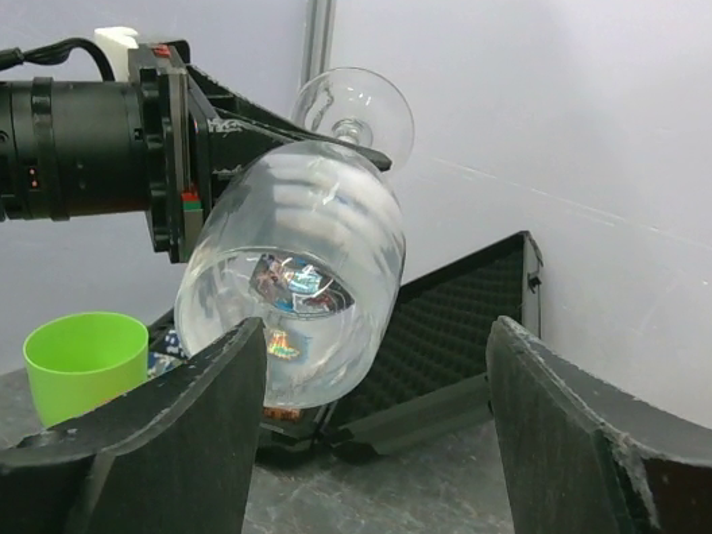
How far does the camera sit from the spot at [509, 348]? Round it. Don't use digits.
twelve centimetres

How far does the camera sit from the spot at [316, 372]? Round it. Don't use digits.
seventeen centimetres

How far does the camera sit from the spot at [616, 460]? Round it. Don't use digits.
seven centimetres

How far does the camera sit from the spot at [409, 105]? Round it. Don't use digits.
eighty-three centimetres

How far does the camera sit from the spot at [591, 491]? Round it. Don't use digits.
seven centimetres

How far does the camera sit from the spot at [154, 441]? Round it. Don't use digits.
eight centimetres

